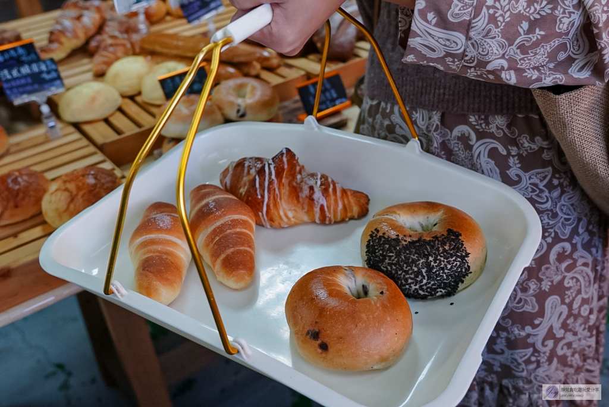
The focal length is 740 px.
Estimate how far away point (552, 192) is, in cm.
73.4
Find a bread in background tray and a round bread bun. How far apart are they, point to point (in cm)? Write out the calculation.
Bread in background tray: at (76, 193), depth ≈ 82.9 cm
Round bread bun: at (348, 318), depth ≈ 60.0 cm
Difference across the image ≈ 31.0 cm
Depth difference = 82.9 - 60.0 = 22.9 cm
Total distance = sqrt(difference across the image^2 + depth difference^2) = sqrt(31.0^2 + 22.9^2) = 38.5 cm
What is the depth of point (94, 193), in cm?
83.7
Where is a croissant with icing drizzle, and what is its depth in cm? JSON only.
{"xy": [290, 192], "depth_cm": 74.0}
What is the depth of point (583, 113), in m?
0.641
